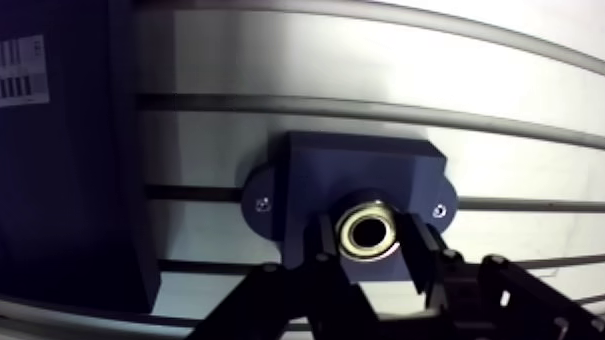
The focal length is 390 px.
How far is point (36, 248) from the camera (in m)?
0.199
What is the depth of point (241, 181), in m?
0.198
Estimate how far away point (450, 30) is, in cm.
17.2
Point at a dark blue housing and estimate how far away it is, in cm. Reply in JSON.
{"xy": [358, 168], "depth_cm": 17.2}
